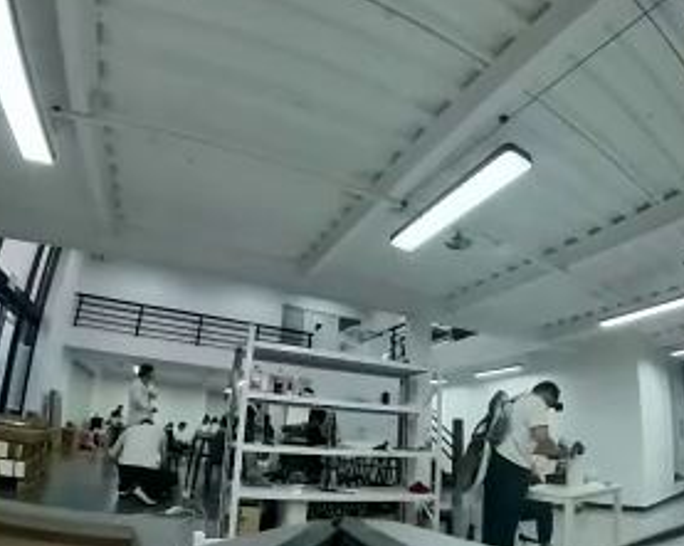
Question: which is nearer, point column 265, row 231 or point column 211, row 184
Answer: point column 211, row 184

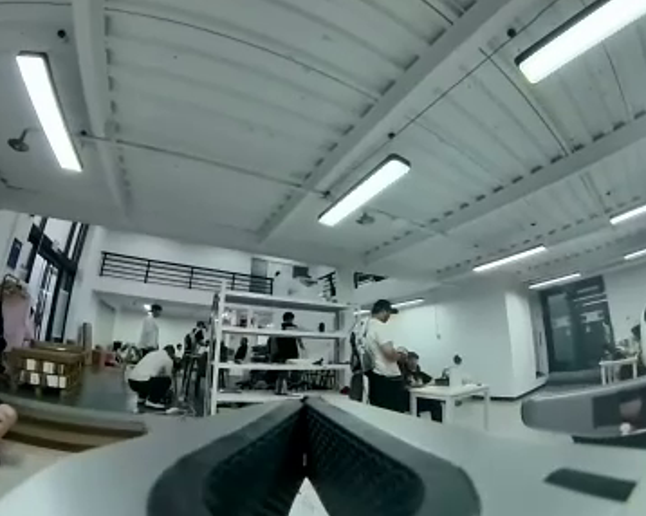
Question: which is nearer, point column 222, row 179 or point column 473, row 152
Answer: point column 473, row 152

